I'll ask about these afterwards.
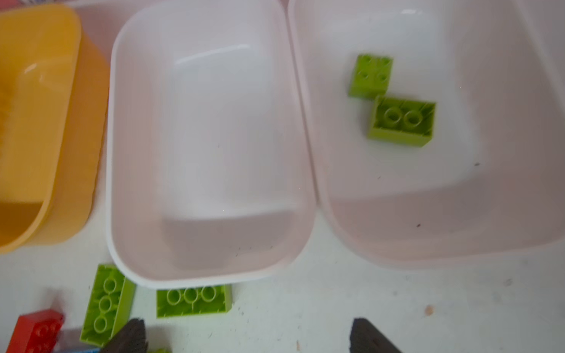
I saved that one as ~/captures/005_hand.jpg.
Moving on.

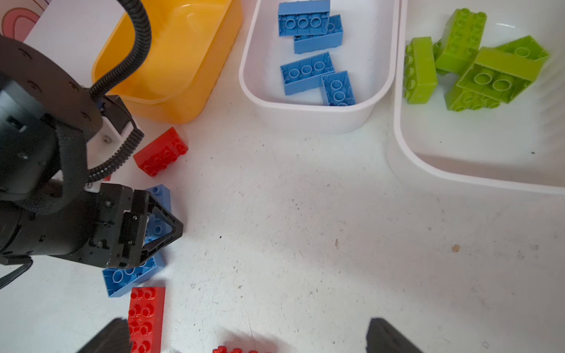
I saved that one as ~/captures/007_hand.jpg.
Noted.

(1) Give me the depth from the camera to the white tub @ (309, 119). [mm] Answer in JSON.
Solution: {"value_mm": 292}
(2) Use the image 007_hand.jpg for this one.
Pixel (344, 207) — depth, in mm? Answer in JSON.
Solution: {"value_mm": 297}
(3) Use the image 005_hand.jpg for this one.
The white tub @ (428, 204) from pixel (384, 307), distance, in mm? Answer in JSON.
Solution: {"value_mm": 92}
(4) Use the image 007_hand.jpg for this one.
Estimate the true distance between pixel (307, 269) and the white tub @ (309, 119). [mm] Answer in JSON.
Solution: {"value_mm": 152}
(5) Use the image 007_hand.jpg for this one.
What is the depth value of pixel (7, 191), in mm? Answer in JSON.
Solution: {"value_mm": 115}
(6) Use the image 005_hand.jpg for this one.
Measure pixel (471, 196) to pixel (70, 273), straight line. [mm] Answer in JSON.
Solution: {"value_mm": 391}
